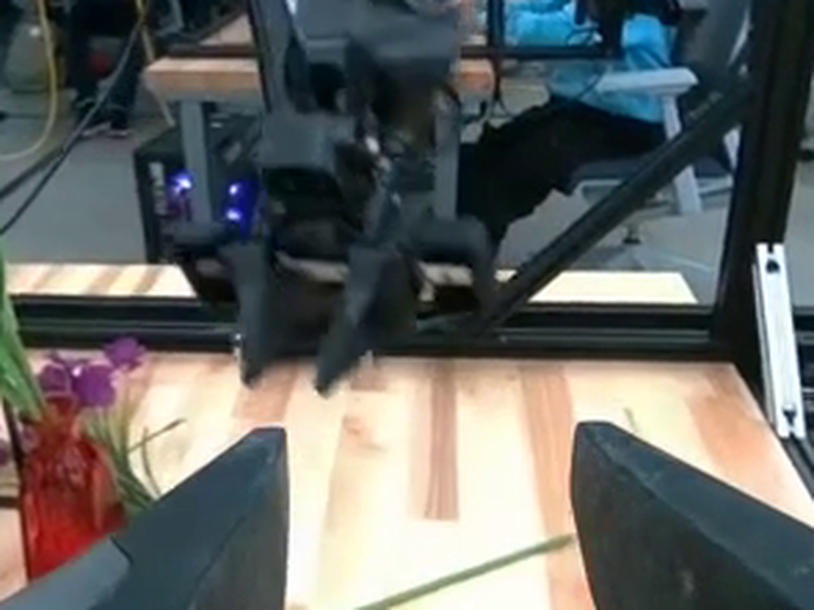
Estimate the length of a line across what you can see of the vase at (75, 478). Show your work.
Actual size ~ 5.2 cm
Endpoints: (18, 498), (107, 468)
Apparent size = sqrt((107 - 18)**2 + (498 - 468)**2) = 94 px
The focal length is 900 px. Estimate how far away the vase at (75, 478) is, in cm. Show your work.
Depth = focal length * actual size / apparent size = 900 * 5.2 / 94 = 49.8 cm
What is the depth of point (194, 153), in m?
2.15
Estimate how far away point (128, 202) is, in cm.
369.4
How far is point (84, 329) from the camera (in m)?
0.81
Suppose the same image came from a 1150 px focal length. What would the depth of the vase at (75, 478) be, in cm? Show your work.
Depth = focal length * actual size / apparent size = 1150 * 5.2 / 94 = 63.6 cm
